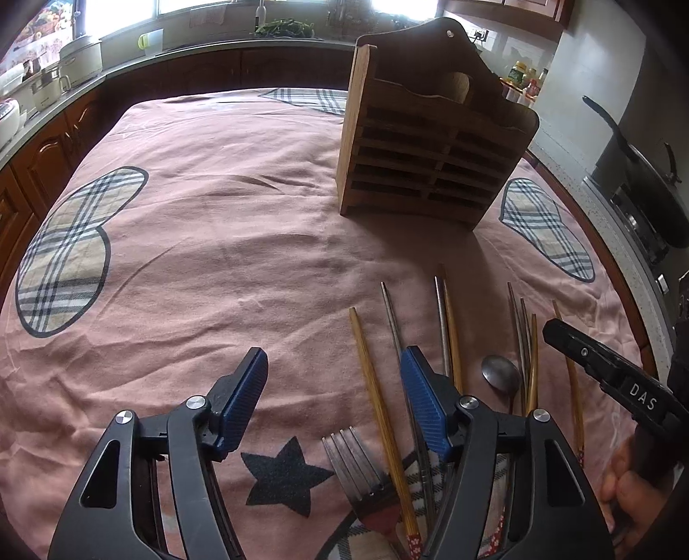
> What's the straight distance from point <428, 138> over to point <408, 299>? I need it in centimetres. Leave out the unit.
12
> point <373, 56> further than 5.6 cm from cam
True or false?
true
> how far is point <420, 333> from point <187, 309> in real life
I need it in centimetres. Leave out the unit.
15
> Along the viewing direction, how far away is point <428, 138>? I need it in centimetres. Leave out the unit.
16
> does point <408, 299> exceed 8 cm in distance from the camera
True or false?
true
